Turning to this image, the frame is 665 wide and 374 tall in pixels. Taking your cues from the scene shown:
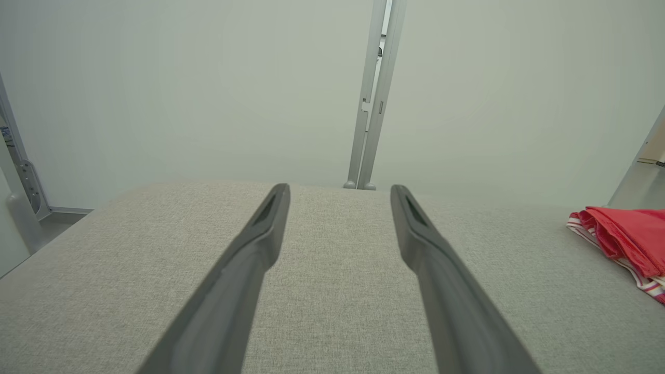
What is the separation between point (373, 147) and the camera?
2.615 ft

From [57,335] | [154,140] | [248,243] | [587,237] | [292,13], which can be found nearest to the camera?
[248,243]

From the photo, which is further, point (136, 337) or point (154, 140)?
point (154, 140)

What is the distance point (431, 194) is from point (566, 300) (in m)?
0.596

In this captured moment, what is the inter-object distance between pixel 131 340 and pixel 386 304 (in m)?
0.233

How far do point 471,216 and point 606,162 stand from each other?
831 millimetres

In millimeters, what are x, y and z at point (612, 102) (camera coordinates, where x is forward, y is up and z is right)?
(757, 246, 894)

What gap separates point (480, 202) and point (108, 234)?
24.68 inches

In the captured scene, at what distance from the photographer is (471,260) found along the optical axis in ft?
1.090

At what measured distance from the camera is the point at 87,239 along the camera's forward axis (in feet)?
1.018

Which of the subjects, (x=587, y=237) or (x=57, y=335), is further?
(x=587, y=237)

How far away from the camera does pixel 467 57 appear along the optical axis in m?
0.695

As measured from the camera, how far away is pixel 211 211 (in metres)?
0.379

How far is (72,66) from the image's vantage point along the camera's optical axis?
64.7 cm

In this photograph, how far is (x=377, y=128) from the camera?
0.772 m

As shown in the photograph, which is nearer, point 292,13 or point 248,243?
point 248,243

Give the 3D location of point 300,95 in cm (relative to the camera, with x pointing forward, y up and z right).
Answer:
(72.0, 23.9, -9.0)

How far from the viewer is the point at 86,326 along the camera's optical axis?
209mm

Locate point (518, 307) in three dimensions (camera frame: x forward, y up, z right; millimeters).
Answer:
(273, -143, 208)

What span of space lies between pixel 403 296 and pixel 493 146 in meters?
0.735

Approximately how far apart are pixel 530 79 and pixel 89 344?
104.0cm

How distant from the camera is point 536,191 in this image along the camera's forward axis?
0.886 metres

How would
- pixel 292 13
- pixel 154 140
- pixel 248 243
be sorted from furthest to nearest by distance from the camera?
pixel 154 140, pixel 292 13, pixel 248 243
